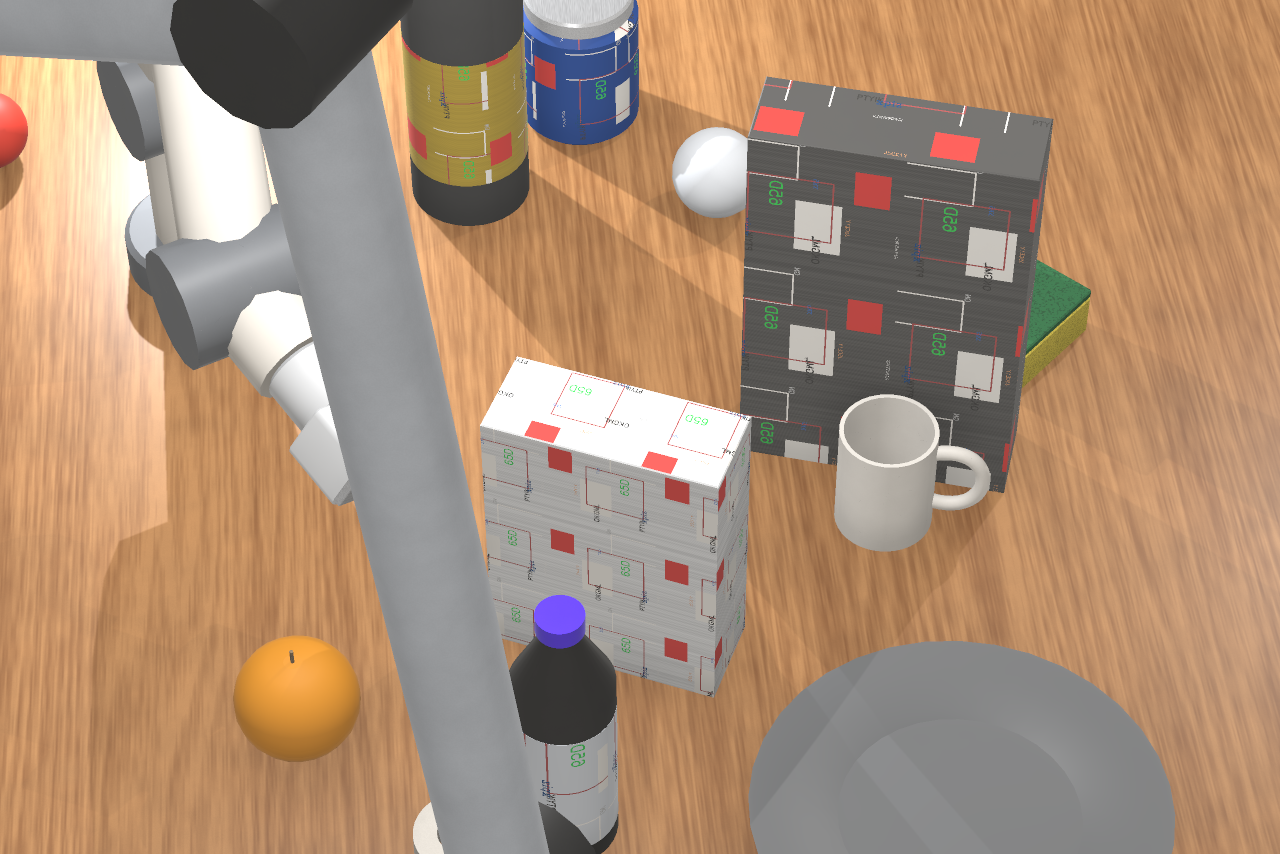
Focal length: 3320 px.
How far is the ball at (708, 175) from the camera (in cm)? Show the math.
Physical size ≈ 6.4 cm
Edges: (708, 216), (710, 128)
Apparent size = √((710 - 708)² + (216 - 128)²) = 88 px
Depth = focal length × physical size / apparent size = 3320 × 6.4 / 88 = 241.5 cm
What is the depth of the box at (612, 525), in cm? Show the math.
Physical size ≈ 17.4 cm
Edges: (484, 493), (746, 560)
Apparent size = √((746 - 484)² + (560 - 493)²) = 270 px
Depth = focal length × physical size / apparent size = 3320 × 17.4 / 270 = 214.0 cm
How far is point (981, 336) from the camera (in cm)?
217.0
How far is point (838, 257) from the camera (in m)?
2.148
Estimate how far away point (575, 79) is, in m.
2.462
